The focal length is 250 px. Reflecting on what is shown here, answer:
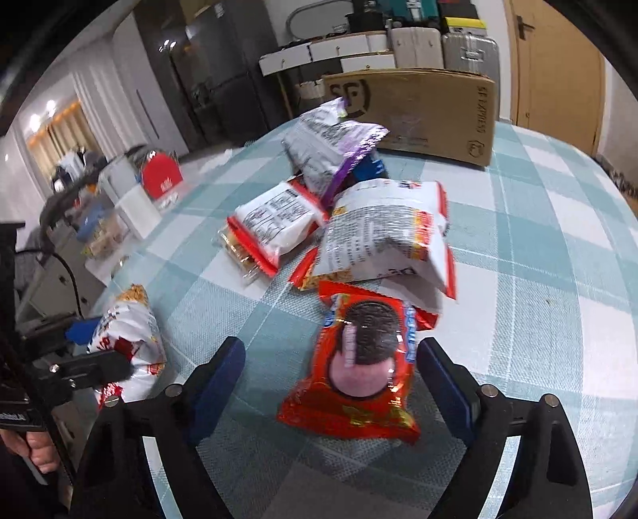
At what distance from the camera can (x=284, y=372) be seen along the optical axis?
0.538ft

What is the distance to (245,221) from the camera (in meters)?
0.189

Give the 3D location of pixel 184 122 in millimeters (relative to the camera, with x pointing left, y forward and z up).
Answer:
(1876, 2246, 1974)

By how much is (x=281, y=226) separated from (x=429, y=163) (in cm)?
22.8

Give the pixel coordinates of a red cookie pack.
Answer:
[359, 359]

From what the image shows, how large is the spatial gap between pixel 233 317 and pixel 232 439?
108 millimetres

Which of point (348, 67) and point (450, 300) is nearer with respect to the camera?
point (450, 300)

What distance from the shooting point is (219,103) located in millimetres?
1859

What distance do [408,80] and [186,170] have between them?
99.8 cm

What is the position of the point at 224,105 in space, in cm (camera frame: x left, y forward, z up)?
(108.5, 188.2, 175.4)

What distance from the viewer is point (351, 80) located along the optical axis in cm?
23.5

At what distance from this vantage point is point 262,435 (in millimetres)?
135

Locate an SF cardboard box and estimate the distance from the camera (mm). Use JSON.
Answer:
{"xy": [419, 108], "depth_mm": 229}

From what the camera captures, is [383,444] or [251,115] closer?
[383,444]

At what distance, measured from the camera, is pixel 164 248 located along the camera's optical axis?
31.1 cm

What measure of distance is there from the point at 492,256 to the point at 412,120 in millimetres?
194

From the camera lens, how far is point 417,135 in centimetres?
26.3

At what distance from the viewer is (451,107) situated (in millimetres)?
206

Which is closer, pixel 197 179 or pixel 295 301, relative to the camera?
pixel 295 301
